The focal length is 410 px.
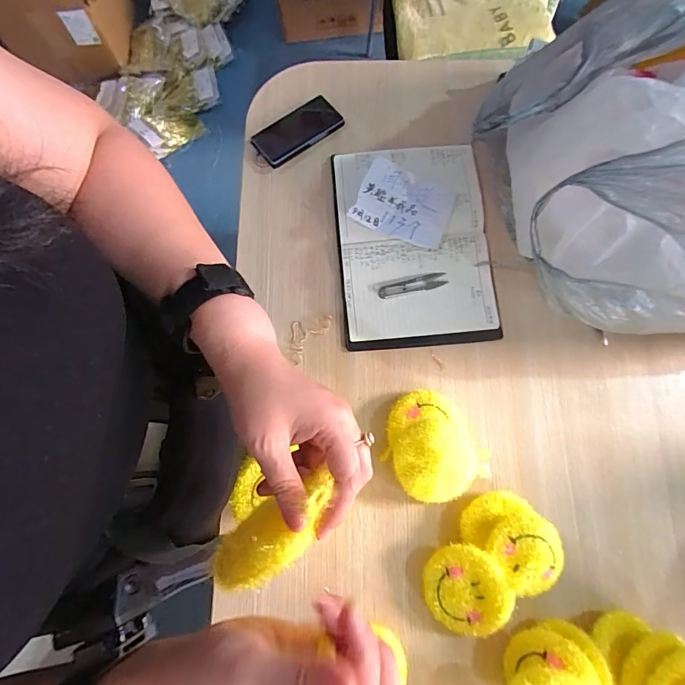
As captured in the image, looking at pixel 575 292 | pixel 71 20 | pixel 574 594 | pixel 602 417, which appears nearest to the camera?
pixel 575 292

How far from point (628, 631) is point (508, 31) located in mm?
1376

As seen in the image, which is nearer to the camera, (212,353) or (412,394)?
(212,353)

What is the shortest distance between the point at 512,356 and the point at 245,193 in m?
0.548

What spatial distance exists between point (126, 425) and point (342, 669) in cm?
21.1

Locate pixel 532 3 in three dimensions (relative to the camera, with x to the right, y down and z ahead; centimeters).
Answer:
(53.8, -96.1, 117.1)

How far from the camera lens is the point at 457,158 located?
73.7 cm

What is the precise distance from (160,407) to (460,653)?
55.2cm

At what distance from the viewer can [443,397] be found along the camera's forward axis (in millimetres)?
648

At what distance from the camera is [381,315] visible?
2.263ft

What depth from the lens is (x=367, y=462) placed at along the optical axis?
288 mm

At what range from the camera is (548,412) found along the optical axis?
66.5cm

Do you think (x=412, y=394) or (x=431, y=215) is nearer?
(x=412, y=394)

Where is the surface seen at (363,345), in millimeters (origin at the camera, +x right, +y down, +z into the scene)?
(35, 5, 682)

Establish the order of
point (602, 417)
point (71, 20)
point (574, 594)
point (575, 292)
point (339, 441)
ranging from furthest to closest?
point (71, 20) > point (602, 417) > point (574, 594) > point (575, 292) > point (339, 441)

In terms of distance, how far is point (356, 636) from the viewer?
200 mm

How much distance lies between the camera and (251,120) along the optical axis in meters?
0.769

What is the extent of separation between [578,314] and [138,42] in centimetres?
190.3

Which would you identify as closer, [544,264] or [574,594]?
[544,264]

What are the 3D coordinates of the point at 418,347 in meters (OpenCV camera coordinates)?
(0.125, 0.008, 0.682)

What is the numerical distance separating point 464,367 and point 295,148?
1.629ft

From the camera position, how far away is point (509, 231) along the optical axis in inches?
28.68

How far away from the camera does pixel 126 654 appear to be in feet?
0.828
